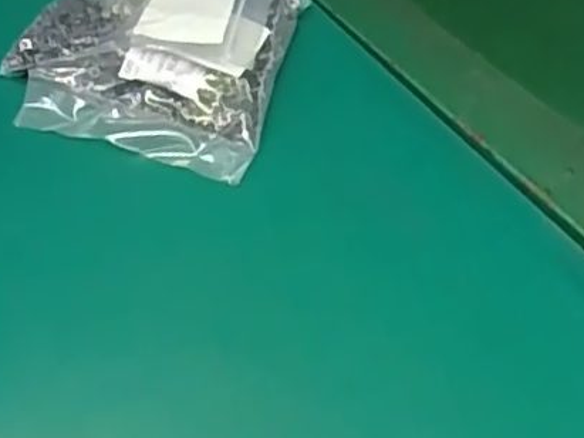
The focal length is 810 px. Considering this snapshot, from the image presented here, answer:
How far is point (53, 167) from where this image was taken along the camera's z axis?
1.433 feet

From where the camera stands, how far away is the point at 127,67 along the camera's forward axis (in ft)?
1.421

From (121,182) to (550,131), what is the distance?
22.9 centimetres

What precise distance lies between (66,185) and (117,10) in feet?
0.358

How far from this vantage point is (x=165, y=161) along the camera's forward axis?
1.374 feet

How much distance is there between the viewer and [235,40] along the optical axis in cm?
43.7

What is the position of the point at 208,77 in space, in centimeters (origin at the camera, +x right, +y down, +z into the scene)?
(-4.5, -7.6, 43.3)

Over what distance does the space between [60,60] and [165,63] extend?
6.0 cm

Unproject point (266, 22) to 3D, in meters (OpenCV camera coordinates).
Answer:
(-0.015, -0.113, 0.464)

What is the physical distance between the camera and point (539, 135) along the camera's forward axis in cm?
44.9

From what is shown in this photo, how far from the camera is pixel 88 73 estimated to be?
16.95 inches

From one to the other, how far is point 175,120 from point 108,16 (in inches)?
3.46

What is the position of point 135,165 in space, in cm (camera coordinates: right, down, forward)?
(-8.3, -2.8, 42.3)

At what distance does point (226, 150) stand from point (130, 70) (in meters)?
0.072

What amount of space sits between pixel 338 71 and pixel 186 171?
0.370ft

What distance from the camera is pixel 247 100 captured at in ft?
1.425

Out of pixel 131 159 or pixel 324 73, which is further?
pixel 324 73

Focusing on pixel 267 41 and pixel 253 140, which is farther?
pixel 267 41

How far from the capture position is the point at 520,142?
0.448 metres

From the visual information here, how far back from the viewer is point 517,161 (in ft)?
1.442
